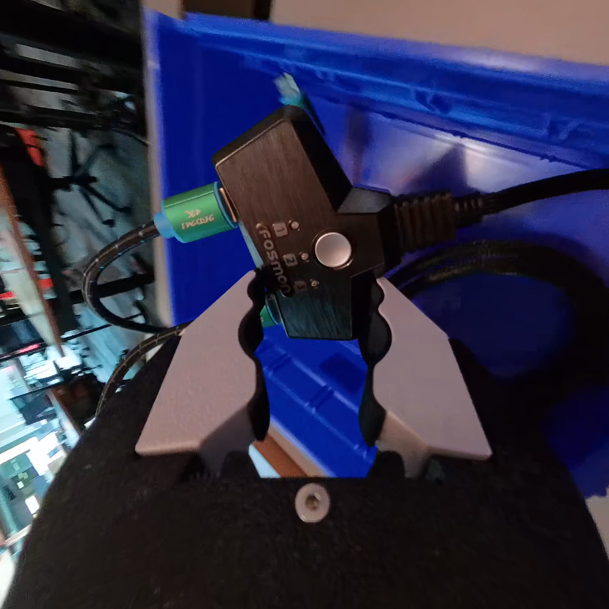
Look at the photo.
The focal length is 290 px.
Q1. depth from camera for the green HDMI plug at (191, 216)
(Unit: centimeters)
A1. 12.2

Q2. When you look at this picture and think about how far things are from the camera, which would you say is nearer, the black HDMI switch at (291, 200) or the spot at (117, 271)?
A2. black HDMI switch at (291, 200)

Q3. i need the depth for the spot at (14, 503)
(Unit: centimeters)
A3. 440.3

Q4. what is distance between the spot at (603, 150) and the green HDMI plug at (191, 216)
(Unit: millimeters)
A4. 171

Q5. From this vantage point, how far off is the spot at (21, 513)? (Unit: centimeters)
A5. 439.4

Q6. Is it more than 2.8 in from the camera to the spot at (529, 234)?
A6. Yes.

